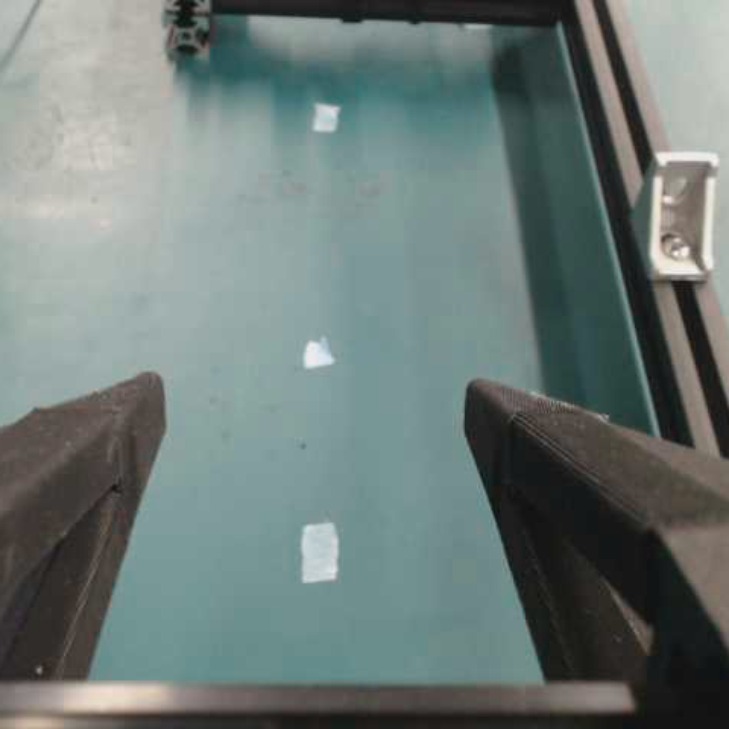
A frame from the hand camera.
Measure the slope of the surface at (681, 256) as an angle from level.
About 8 degrees
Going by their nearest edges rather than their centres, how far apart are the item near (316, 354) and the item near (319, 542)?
About 2.3 inches
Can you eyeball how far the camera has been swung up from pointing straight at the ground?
About 38 degrees
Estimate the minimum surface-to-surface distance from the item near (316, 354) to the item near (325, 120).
About 4.3 inches
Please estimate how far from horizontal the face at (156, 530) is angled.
About 0 degrees
